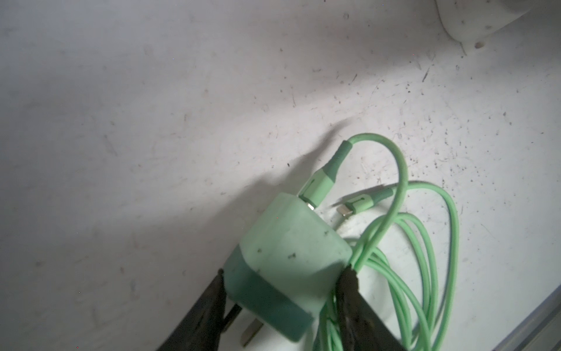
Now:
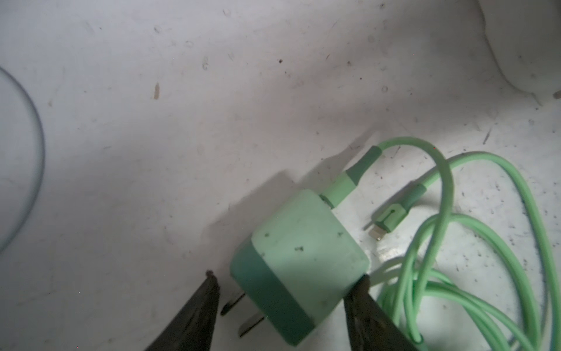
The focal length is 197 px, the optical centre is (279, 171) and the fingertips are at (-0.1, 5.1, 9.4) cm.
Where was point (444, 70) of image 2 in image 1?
[397, 7]
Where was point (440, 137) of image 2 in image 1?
[390, 70]
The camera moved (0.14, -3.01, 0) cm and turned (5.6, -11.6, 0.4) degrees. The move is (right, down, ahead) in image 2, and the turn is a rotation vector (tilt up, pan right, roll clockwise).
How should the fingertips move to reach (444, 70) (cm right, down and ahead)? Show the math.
In image 1: (397, 7)
Lens distortion: small
Corrected for the turn = (397, 7) rotated by (-5.6, 11.6, -0.4) degrees = (445, 15)
Disparity in y = 15 - 70 = -55 px
Pixels from centre = 15 - 171 = -156 px
Depth = (focal length * move down - pixels from centre * move ahead) / disparity = (197 * (-3.01) - (-156) * 0) / (-55) = (-592.97 - 0) / (-55) = -592.97 / (-55) = 10.8 cm
Right of the camera: about 9.1 cm
Down from the camera: about -5.2 cm
From the fingertips = (right, down, depth) - fingertips = (9.1, -5.2, 10.8) - (-0.1, 5.1, 9.4) = (9.2, -10.3, 1.4) cm
Is that point where the fingertips would close? no
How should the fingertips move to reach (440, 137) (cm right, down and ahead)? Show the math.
In image 1: (390, 70)
Lens distortion: small
Corrected for the turn = (390, 70) rotated by (-5.6, 11.6, -0.4) degrees = (442, 80)
Disparity in y = 80 - 137 = -57 px
Pixels from centre = 80 - 171 = -91 px
Depth = (focal length * move down - pixels from centre * move ahead) / disparity = (197 * (-3.01) - (-91) * 0) / (-57) = (-592.97 - 0) / (-57) = -592.97 / (-57) = 10.4 cm
Right of the camera = (x - centre x) * depth / focal length = (440 - 279) * 10.4 / 197 = 8.5 cm
Down from the camera = (y - centre y) * depth / focal length = (137 - 171) * 10.4 / 197 = -1.8 cm
From the fingertips = (right, down, depth) - fingertips = (8.5, -1.8, 10.4) - (-0.1, 5.1, 9.4) = (8.6, -6.9, 1.0) cm
Is that point where the fingertips would close? no
